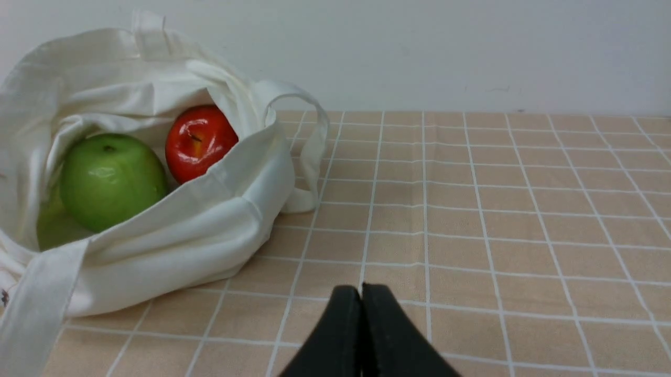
Please report the distance between the lens and the point at [383, 74].
A: 0.58m
B: 0.24m
C: 0.37m
Answer: A: 0.58m
Please report the distance between the lens and the point at [634, 330].
A: 0.32m
B: 0.64m
C: 0.08m
D: 0.16m
Answer: A: 0.32m
Please report the distance between the lens and the point at [112, 223].
A: 0.36m
B: 0.17m
Answer: A: 0.36m
Please report the distance between the lens and the point at [445, 217].
A: 1.43m
B: 2.67m
C: 0.41m
D: 0.77m
Answer: C: 0.41m
Please report the distance between the lens and the point at [402, 106].
A: 1.09m
B: 0.60m
Answer: B: 0.60m
Please report the distance between the lens and the point at [489, 56].
A: 0.55m
B: 2.15m
C: 1.09m
D: 0.28m
Answer: A: 0.55m
how far away is the point at [570, 103] from the camera in this shot
A: 0.57m
B: 2.65m
C: 1.23m
Answer: A: 0.57m
